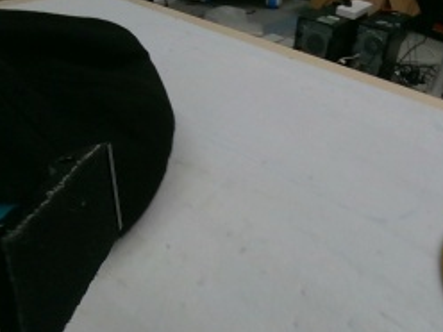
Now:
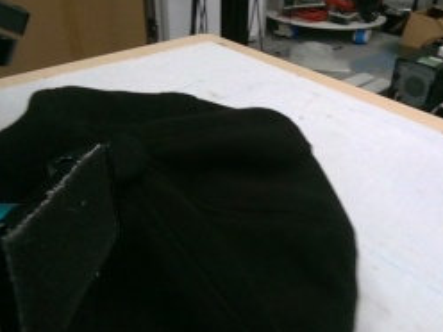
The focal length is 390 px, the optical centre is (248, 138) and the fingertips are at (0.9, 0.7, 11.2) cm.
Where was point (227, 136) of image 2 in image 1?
[52, 26]
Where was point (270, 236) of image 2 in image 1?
[90, 101]
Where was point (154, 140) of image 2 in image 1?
out of view
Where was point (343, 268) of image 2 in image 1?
[156, 129]
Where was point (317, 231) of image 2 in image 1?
[129, 98]
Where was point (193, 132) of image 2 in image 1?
[18, 21]
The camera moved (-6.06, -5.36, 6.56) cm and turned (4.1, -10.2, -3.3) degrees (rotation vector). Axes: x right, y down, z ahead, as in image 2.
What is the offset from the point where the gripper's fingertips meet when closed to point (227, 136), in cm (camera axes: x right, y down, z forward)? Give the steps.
Match in image 1: (52, 26)
Lens distortion: small
Corrected for the turn = (52, 26) rotated by (-4.1, 10.2, 3.3) degrees = (140, 54)
Disparity in x = 140 − 227 = -87 px
Pixels from centre = 140 − 248 = -108 px
Depth = (focal length × move right − pixels from centre × move ahead) / disparity = (390 × (-6.06) − (-108) × 6.56) / (-87) = (-2363.4 − (-708.48)) / (-87) = -1654.92 / (-87) = 19.0 cm
Right of the camera = (x − centre x) × depth / focal length = (227 − 248) × 19.0 / 390 = -1.0 cm
Down from the camera = (y − centre y) × depth / focal length = (136 − 138) × 19.0 / 390 = -0.1 cm
Offset = (right, down, depth) − fingertips = (-1.0, -0.1, 19.0) − (0.9, 0.7, 11.2) = (-1.9, -0.8, 7.8) cm
Between the fingers? no
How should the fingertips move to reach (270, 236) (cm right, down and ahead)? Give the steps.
Match in image 1: (90, 101)
Lens distortion: small
Corrected for the turn = (90, 101) rotated by (-4.1, 10.2, 3.3) degrees = (168, 124)
Disparity in y = 124 − 236 = -112 px
Pixels from centre = 124 − 138 = -14 px
Depth = (focal length × move down − pixels from centre × move ahead) / disparity = (390 × (-5.36) − (-14) × 6.56) / (-112) = (-2090.4 − (-91.84)) / (-112) = -1998.56 / (-112) = 17.8 cm
Right of the camera = (x − centre x) × depth / focal length = (270 − 248) × 17.8 / 390 = 1.0 cm
Down from the camera = (y − centre y) × depth / focal length = (236 − 138) × 17.8 / 390 = 4.5 cm
Offset = (right, down, depth) − fingertips = (1.0, 4.5, 17.8) − (0.9, 0.7, 11.2) = (0.1, 3.8, 6.6) cm
Between the fingers? no
